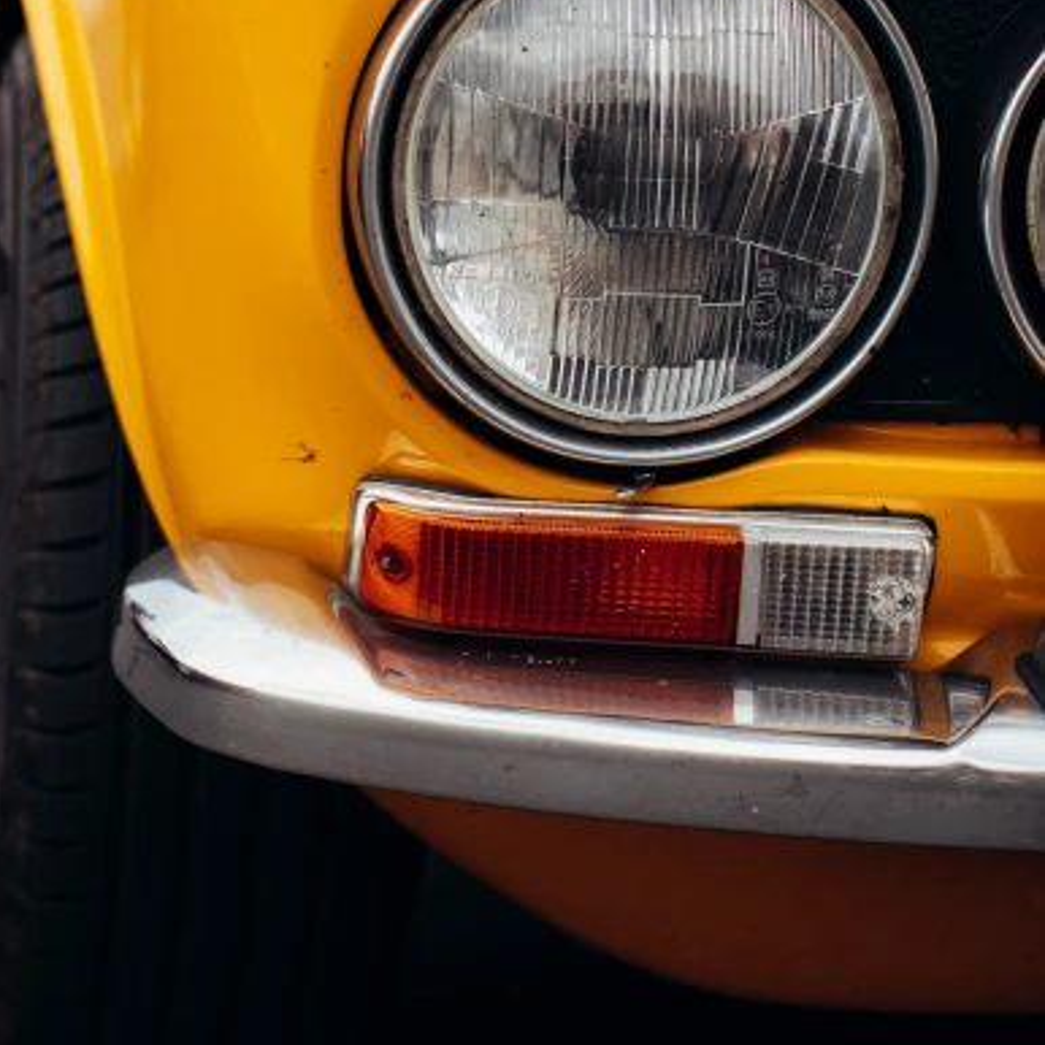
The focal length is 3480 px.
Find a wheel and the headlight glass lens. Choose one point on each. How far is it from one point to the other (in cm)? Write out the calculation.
Wheel: at (87, 791), depth ~ 142.6 cm
Headlight glass lens: at (651, 180), depth ~ 124.2 cm
Gap in the image plane ~ 32.7 cm
Depth gap = 142.6 - 124.2 = 18.4 cm
Straight-line distance = sqrt(gap in the image plane**2 + depth gap**2) = sqrt(32.7**2 + 18.4**2) = 37.5 cm
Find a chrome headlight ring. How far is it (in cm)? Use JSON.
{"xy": [458, 6], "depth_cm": 124.3}
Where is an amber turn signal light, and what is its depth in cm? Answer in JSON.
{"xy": [553, 575], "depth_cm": 125.2}
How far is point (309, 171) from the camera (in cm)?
126.2
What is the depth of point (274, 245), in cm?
126.9
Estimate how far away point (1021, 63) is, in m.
1.247
